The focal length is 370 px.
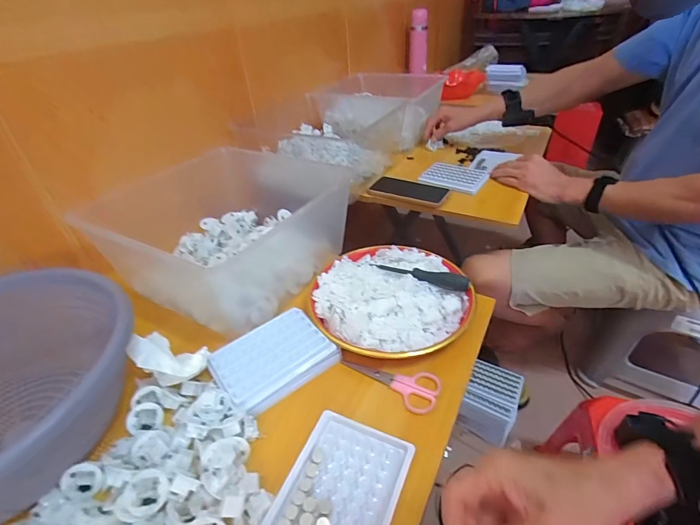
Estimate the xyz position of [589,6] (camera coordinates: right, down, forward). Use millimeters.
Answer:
(1040, -1113, 1590)

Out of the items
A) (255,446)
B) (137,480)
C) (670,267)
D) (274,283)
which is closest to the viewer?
(137,480)

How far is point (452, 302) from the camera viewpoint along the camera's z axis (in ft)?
1.575

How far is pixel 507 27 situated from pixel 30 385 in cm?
234.5

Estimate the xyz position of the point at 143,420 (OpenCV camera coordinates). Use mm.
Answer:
(-216, 166, 383)

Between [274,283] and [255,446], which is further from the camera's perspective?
[274,283]

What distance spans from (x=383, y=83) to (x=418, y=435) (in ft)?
3.465

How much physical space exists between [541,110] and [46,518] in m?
1.132

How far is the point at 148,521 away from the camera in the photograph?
0.968 ft

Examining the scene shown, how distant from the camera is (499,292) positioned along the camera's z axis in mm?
737

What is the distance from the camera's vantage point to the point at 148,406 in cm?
38.7

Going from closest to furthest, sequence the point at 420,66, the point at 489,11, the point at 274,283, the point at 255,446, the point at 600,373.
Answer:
the point at 255,446, the point at 274,283, the point at 600,373, the point at 420,66, the point at 489,11

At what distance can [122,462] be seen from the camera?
34.5cm

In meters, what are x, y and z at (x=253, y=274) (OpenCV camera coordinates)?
(-0.136, 0.017, 0.519)

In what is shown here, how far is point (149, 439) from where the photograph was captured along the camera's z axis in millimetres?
344

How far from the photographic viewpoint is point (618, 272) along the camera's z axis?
26.91 inches

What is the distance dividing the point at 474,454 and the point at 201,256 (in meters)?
0.715

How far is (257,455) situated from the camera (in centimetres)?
35.8

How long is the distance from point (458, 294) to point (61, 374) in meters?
0.510

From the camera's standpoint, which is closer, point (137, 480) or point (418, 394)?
point (137, 480)

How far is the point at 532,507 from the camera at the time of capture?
236 millimetres

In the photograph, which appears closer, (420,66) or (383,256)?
(383,256)

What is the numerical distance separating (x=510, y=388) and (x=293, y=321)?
0.613m
